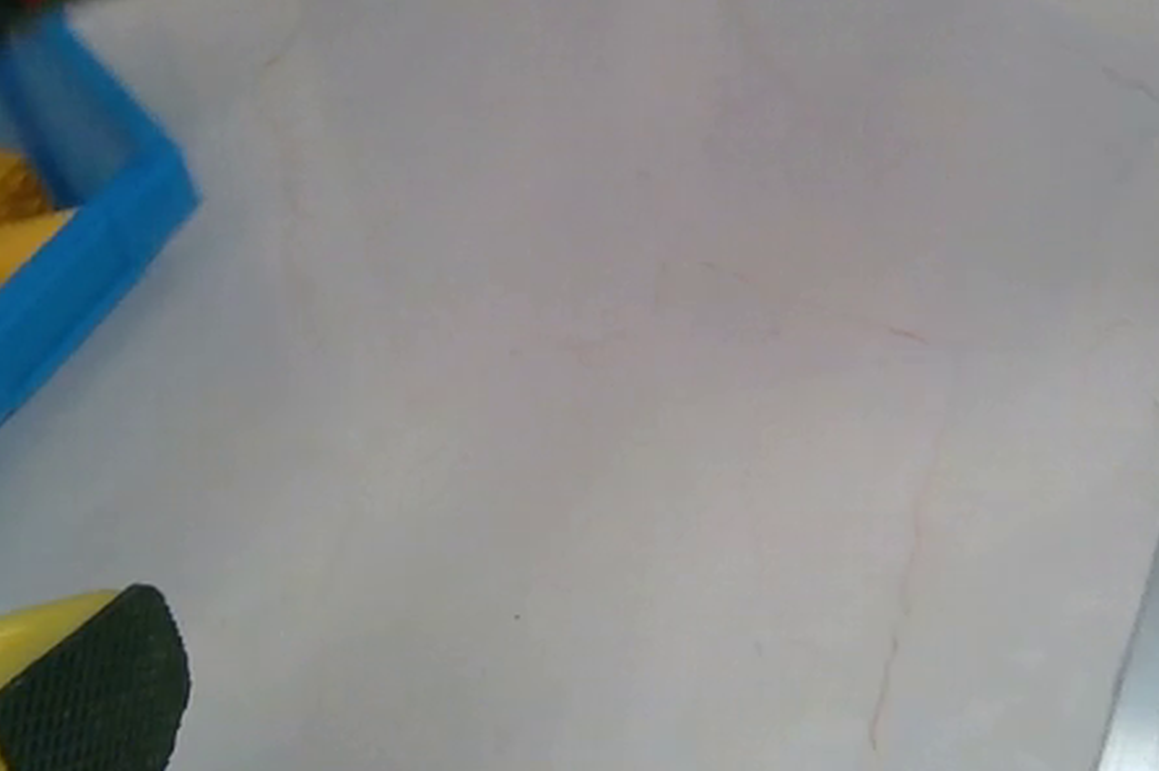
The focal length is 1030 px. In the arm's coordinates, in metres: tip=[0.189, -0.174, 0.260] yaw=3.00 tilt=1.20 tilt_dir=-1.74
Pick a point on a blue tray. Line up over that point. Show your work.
Blue tray: pixel (40, 99)
Going straight down, the gripper lands: below the image
Error right in the image ~ -0.237 m
Error up in the image ~ 0.282 m
Image right, in the arm's axes = (cos(yaw), sin(yaw)) = (cos(3.00), sin(3.00)) = (-0.990, 0.141)
Image up, in the arm's axes = (-sin(yaw), cos(yaw)) = (-0.141, -0.990)
Move = error right * image right + error up * image up = -0.237 * (-0.990, 0.141) + 0.282 * (-0.141, -0.990) = (0.195, -0.313) m
Target = tip + move = (0.189, -0.174) + (0.195, -0.313) = (0.384, -0.487) m
Distance to move = sqrt(0.195**2 + (-0.313)**2) = 0.369 m
Lined up before moving (within 0.02 m)? 0.369 >= 0.02, so no
